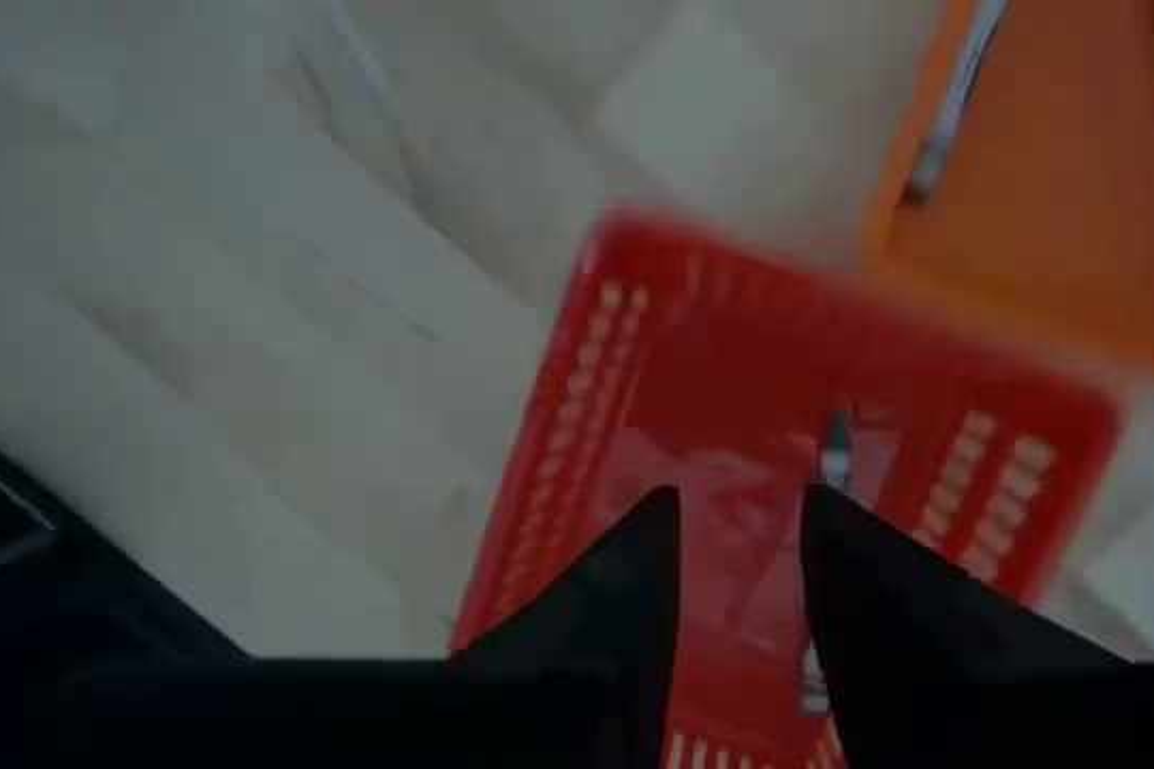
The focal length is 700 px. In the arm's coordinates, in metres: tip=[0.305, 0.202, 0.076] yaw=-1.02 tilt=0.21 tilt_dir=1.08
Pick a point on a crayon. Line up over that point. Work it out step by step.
Crayon: pixel (836, 445)
Going straight down, the gripper lands at: (751, 401)
Error right in the picture ≈ 0.023 m
Error up in the picture ≈ -0.011 m
Picture right, in the arm's axes = (cos(yaw), sin(yaw)) = (cos(-1.02), sin(-1.02)) = (0.523, -0.852)
Picture up, in the arm's axes = (-sin(yaw), cos(yaw)) = (0.852, 0.523)
Move = error right × picture right + error up × picture up = 0.023 × (0.523, -0.852) + (-0.011) × (0.852, 0.523) = (0.003, -0.025) m
New position = tip + move = (0.305, 0.202) + (0.003, -0.025) = (0.308, 0.177) m
Distance to move = √(0.003² + (-0.025)²) = 0.025 m
Already lined up (within 0.02 m)? 0.025 ≥ 0.02, so no
